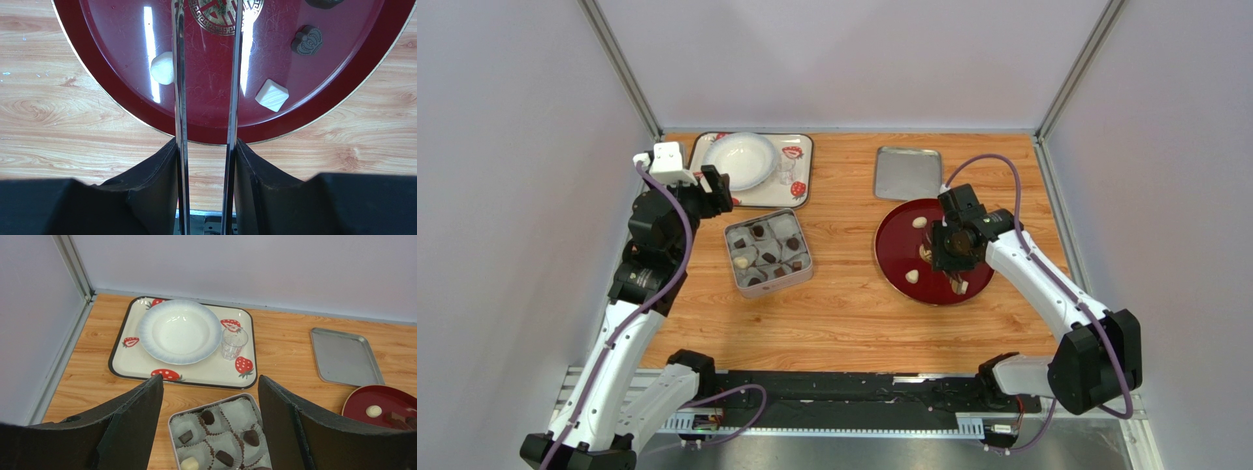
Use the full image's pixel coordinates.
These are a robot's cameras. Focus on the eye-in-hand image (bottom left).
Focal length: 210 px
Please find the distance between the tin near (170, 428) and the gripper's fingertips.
About 28.8 cm.
